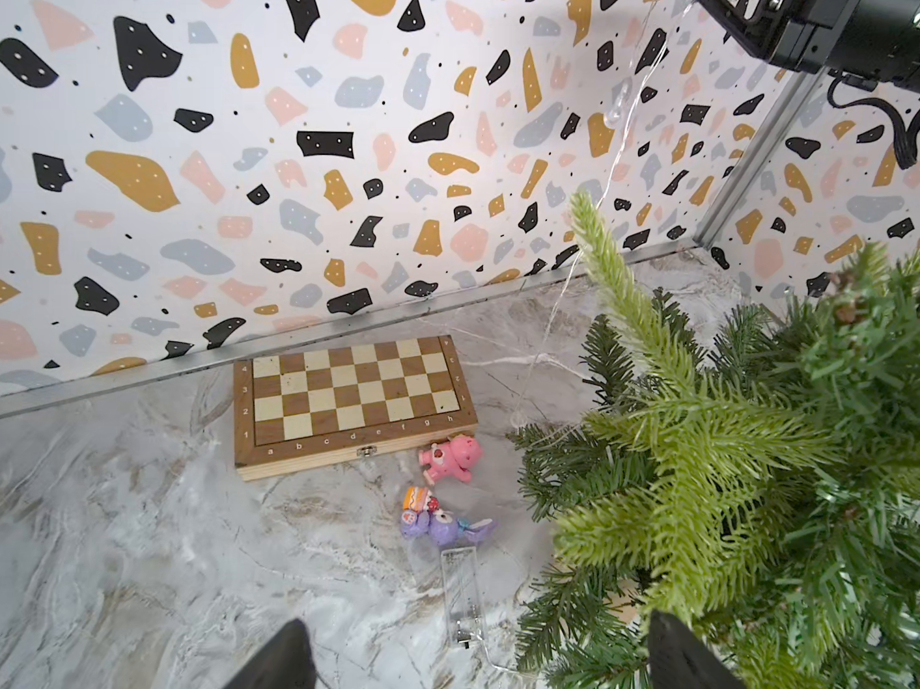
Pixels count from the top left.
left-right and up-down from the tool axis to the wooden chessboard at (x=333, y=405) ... 0.156 m to the left, 0.129 m down
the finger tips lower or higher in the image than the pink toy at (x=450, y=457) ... lower
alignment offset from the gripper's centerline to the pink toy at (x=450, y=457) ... 0.035 m to the left, 0.174 m down
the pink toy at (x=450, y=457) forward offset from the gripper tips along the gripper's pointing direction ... 0.312 m
